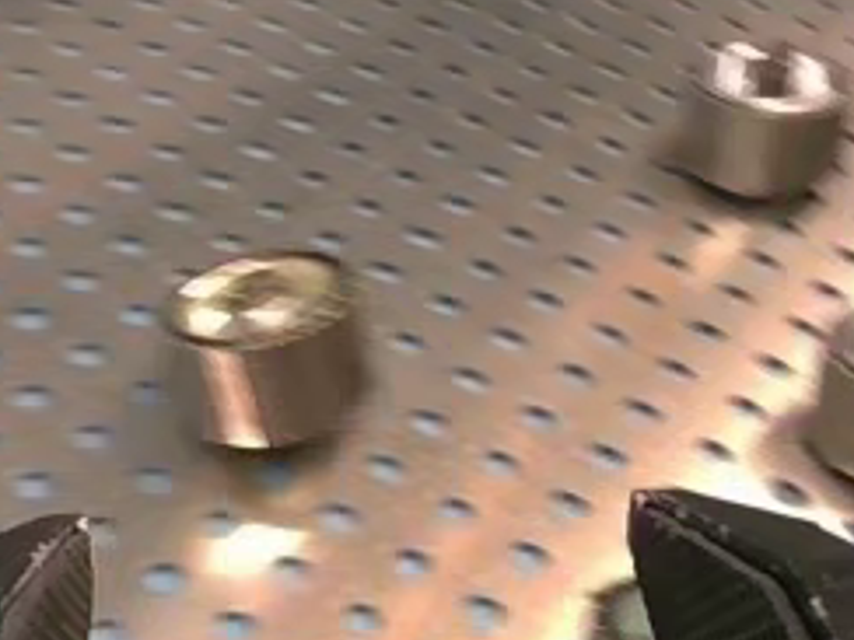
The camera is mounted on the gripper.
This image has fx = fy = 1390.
the roller, width
Round it. Reply in plain English. Answer: The real-world width of the roller is close to 0.03 m.
the depth at the roller? Round it. Reply in plain English. Answer: From the lens, the roller is about 0.24 m away.
